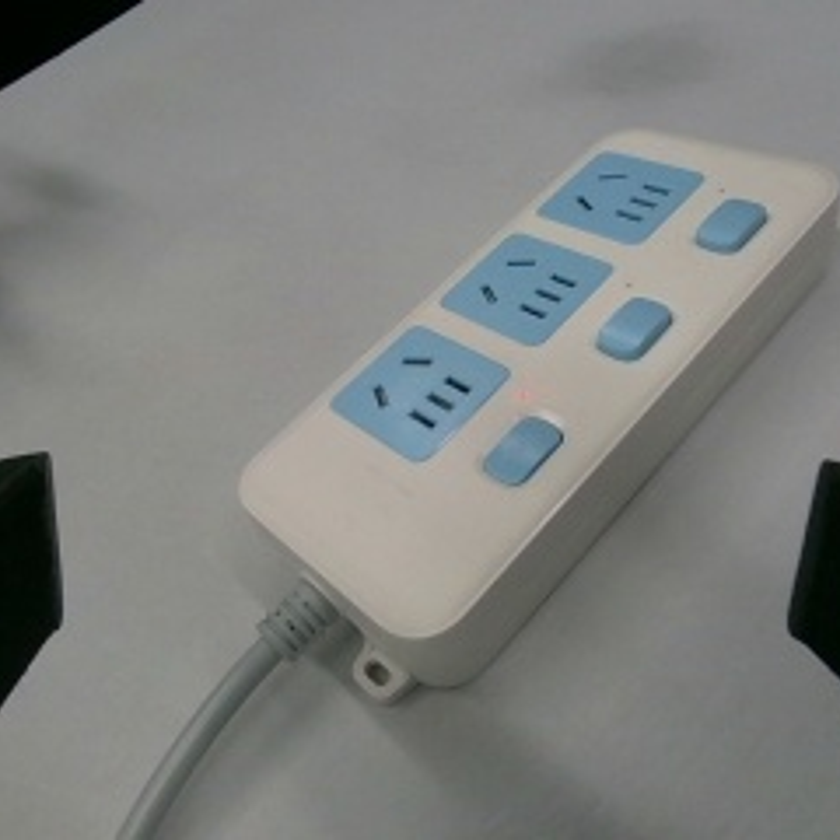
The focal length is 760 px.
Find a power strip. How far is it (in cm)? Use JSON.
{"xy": [442, 484], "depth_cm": 16.9}
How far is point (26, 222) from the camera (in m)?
0.389
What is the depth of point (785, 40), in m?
0.283
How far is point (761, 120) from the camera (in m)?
0.259
